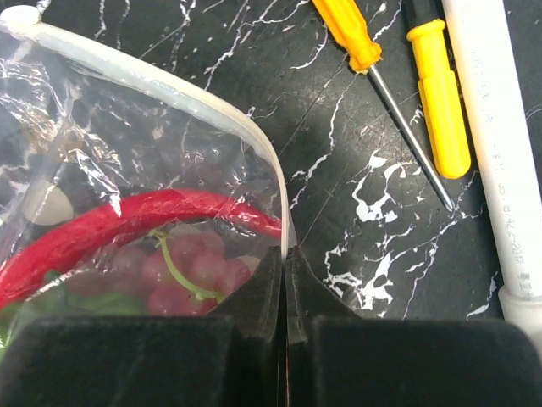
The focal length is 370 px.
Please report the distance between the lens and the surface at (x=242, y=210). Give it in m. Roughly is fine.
About 0.18 meters.

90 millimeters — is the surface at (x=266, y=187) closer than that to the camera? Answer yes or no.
No.

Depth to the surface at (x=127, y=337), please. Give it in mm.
About 33 millimeters.

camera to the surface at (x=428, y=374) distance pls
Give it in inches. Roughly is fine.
About 1 inch.

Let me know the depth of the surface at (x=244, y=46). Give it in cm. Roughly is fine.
About 21 centimeters.

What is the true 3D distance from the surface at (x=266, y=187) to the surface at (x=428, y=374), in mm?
About 164 millimeters.

